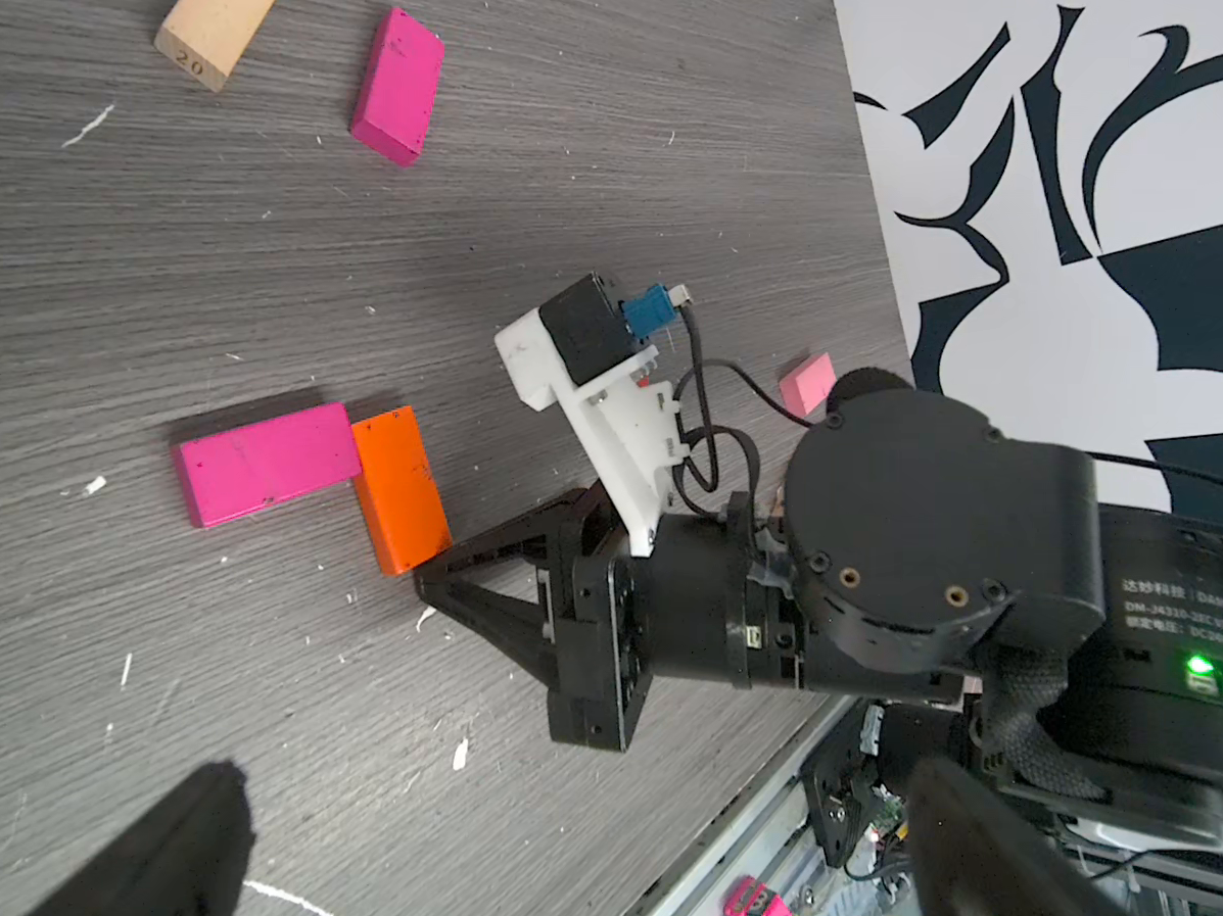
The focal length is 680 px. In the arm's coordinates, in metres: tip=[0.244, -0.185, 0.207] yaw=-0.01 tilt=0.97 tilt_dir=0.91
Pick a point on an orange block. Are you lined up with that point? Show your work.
Orange block: pixel (395, 489)
Going straight down, the gripper lands at: (189, 684)
Offset right in the image ≈ 0.064 m
Offset up in the image ≈ 0.067 m
Image right, in the arm's axes = (cos(yaw), sin(yaw)) = (cos(-0.01), sin(-0.01)) = (1.000, -0.010)
Image up, in the arm's axes = (-sin(yaw), cos(yaw)) = (0.010, 1.000)
Move = offset right · image right + offset up · image up = 0.064 · (1.000, -0.010) + 0.067 · (0.010, 1.000) = (0.065, 0.066) m
Target = tip + move = (0.244, -0.185) + (0.065, 0.066) = (0.309, -0.119) m
Distance to move = √(0.065² + 0.066²) = 0.093 m
Lined up (within 0.02 m)? 0.093 ≥ 0.02, so no
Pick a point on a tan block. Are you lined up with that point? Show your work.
Tan block: pixel (205, 35)
Going straight down, the gripper lands at: (189, 684)
Offset right in the image ≈ -0.027 m (measured in the arm's xy plane; from this camera angle, the point appears right of the landing spot)
Offset up in the image ≈ 0.214 m
Image right, in the arm's axes = (cos(yaw), sin(yaw)) = (cos(-0.01), sin(-0.01)) = (1.000, -0.010)
Image up, in the arm's axes = (-sin(yaw), cos(yaw)) = (0.010, 1.000)
Move = offset right · image right + offset up · image up = -0.027 · (1.000, -0.010) + 0.214 · (0.010, 1.000) = (-0.025, 0.214) m
Target = tip + move = (0.244, -0.185) + (-0.025, 0.214) = (0.219, 0.029) m
Distance to move = √((-0.025)² + 0.214²) = 0.215 m
Lined up (within 0.02 m)? 0.215 ≥ 0.02, so no
